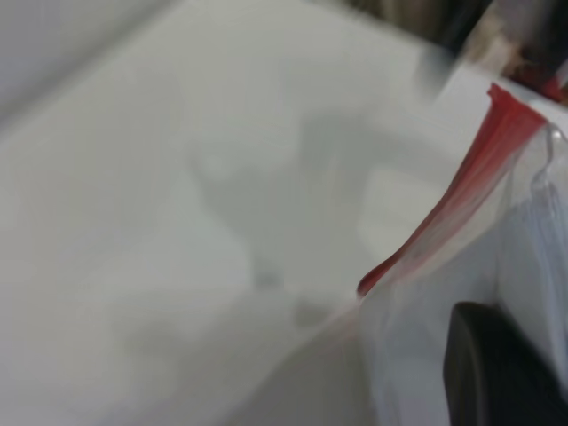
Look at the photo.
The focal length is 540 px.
* **point (x=252, y=230) depth value (millimetres):** 377
* **point (x=292, y=145) depth value (millimetres):** 459
* **point (x=44, y=146) depth value (millimetres):** 373
* **point (x=146, y=264) depth value (millimetres):** 330
* **point (x=434, y=106) depth value (millimetres):** 572
* **point (x=293, y=136) depth value (millimetres):** 467
* **point (x=292, y=145) / point (x=434, y=106) distance (millimetres):** 195
* **measured depth of point (x=205, y=211) (millimetres):** 375
